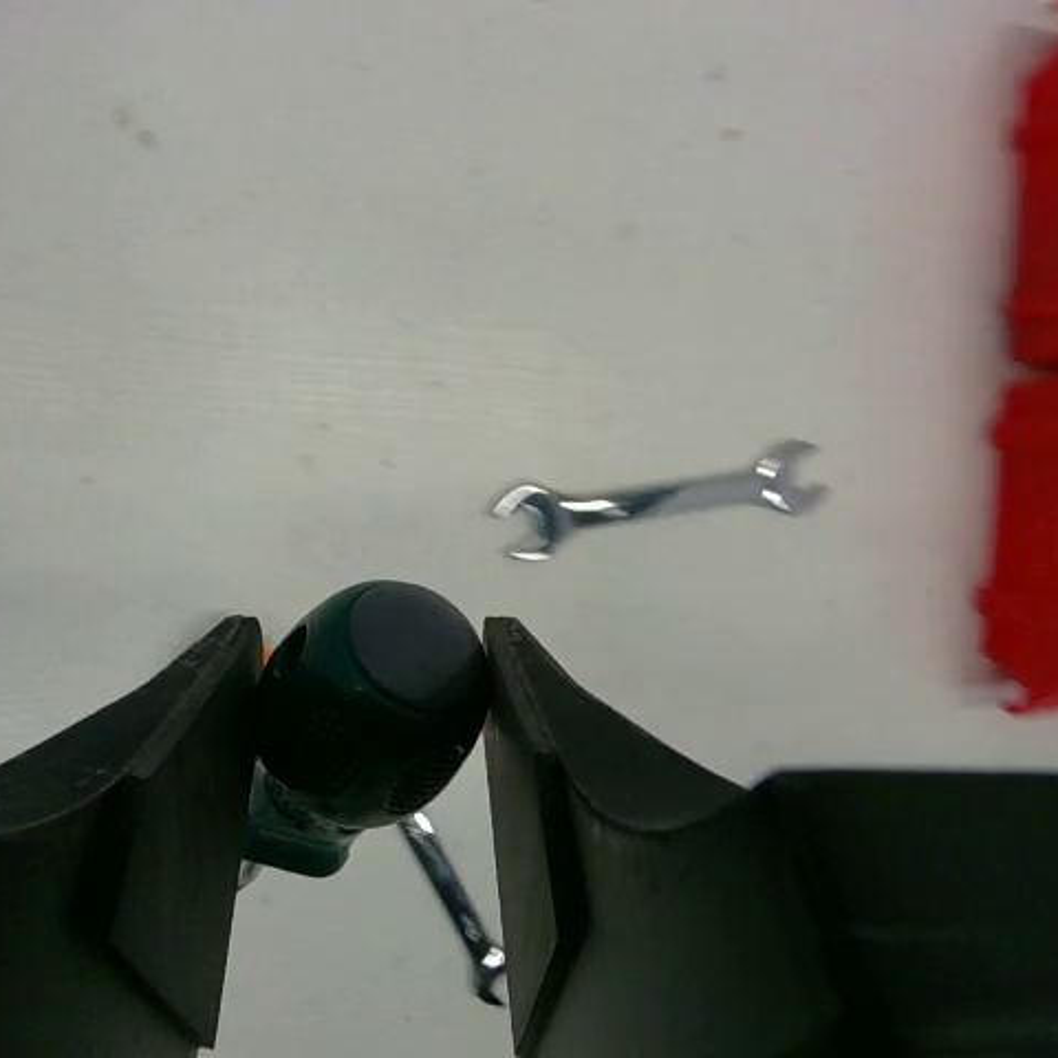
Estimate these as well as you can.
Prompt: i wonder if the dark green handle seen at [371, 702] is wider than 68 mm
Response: no

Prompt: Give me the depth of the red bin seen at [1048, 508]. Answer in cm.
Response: The depth is 44.4 cm.

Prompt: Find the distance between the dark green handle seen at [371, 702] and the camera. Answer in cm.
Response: 12.0 cm.

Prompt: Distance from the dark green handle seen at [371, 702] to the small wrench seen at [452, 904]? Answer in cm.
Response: It's about 30.9 cm.

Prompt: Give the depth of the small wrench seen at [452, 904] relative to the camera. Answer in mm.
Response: I'd say 392 mm.

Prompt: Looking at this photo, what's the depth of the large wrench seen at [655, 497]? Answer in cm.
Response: 41.4 cm.

